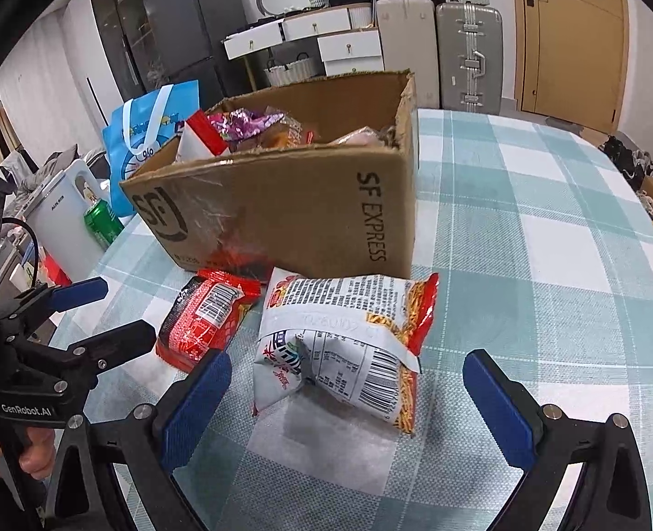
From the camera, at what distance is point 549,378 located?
0.377 feet

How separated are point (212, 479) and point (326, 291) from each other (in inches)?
5.20

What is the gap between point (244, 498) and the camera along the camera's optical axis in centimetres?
11.0

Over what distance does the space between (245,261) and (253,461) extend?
12.6 centimetres

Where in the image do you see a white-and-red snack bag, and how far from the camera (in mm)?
(343, 338), 109 mm

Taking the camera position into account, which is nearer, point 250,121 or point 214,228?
point 214,228

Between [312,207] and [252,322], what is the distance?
100 mm

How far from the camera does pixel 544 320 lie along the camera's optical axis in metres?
0.14

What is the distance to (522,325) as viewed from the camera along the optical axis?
142 millimetres

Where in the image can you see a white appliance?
(59, 223)

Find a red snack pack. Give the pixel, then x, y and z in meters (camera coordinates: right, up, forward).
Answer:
(206, 319), at (-0.076, -0.033, 0.163)

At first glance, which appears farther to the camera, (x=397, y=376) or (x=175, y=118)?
(x=175, y=118)

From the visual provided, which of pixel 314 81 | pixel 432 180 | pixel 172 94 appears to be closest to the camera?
pixel 314 81

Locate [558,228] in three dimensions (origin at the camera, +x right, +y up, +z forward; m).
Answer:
(0.202, 0.034, 0.184)

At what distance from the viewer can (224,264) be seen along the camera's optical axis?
19.9 cm

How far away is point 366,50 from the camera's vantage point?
4.204 feet

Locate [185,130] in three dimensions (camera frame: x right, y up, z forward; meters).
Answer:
(-0.083, 0.079, 0.136)

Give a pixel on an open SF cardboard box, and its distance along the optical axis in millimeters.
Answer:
(288, 205), 132 millimeters

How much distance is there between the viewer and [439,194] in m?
0.24

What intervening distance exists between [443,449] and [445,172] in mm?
251

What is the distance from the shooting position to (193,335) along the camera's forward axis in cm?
15.5
